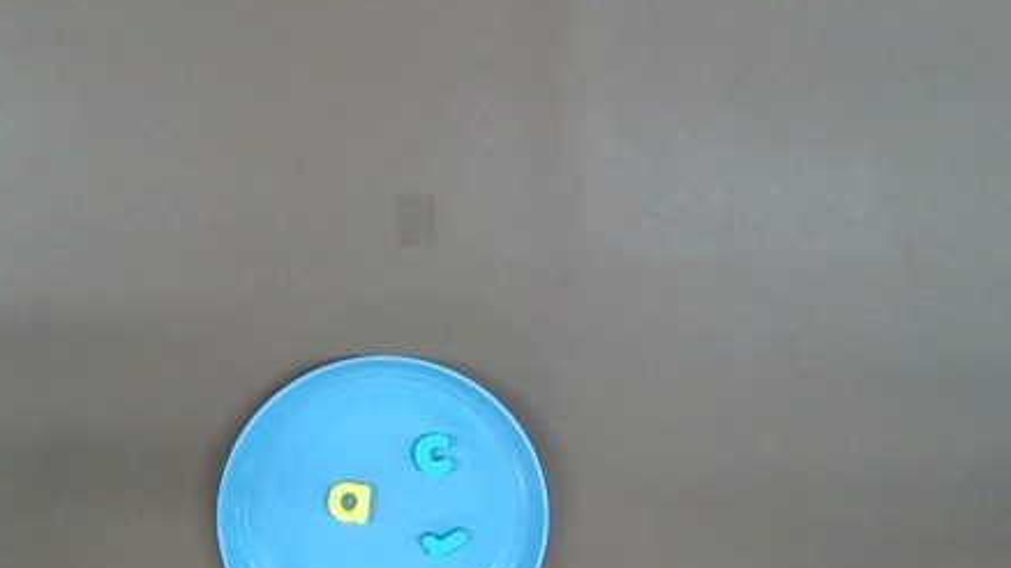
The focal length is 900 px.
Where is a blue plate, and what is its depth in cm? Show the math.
Position in the image: (386, 488)
Endpoints: (218, 517), (548, 517)
Span in pixels = 548 − 218 = 330 px
Physical span ≈ 20.0 cm
Distance from the camera = focal length × physical span / span in pixels = 900 × 20.0 / 330 = 54.5 cm
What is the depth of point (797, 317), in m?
0.55
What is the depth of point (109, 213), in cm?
54.1
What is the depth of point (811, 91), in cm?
54.0
